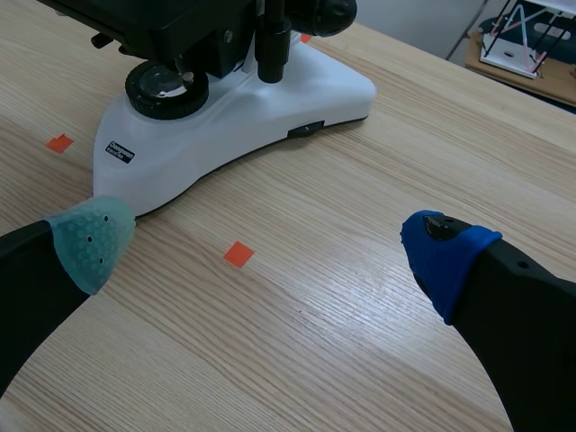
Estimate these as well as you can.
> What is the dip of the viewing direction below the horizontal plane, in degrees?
60 degrees
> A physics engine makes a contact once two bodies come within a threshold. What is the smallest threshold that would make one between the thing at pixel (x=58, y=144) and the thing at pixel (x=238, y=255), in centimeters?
19 centimeters
